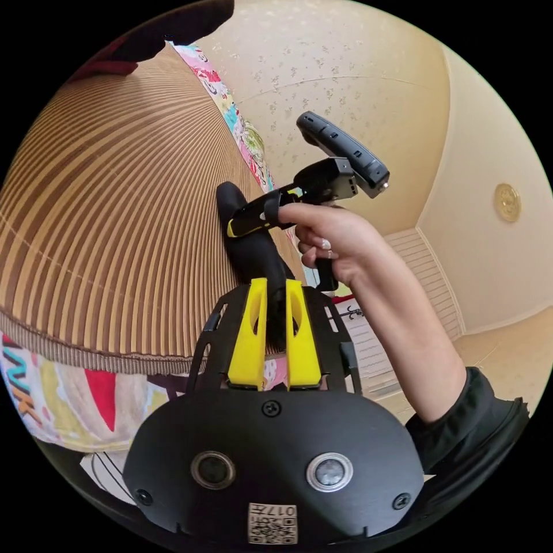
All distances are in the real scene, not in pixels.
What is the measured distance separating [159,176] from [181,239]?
121 millimetres

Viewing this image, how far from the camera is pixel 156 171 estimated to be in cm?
18.4

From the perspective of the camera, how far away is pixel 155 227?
0.581ft

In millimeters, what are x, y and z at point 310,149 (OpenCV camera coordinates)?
(363, -1515, 1479)

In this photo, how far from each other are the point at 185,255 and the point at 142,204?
3.99 inches

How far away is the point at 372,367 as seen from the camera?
2454mm

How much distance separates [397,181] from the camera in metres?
1.876

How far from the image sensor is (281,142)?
1.378m

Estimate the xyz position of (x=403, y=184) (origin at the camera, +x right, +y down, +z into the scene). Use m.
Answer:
(2.083, -1.615, 1.929)

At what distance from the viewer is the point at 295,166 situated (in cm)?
166.2

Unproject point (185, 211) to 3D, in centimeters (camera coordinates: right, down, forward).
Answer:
(-16.7, -12.6, 24.7)

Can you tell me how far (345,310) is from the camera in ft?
9.297

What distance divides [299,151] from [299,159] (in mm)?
113

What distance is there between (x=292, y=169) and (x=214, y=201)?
1.809m

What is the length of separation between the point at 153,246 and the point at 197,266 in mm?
85

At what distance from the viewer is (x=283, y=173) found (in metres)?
1.743

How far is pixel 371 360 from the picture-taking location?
2502mm
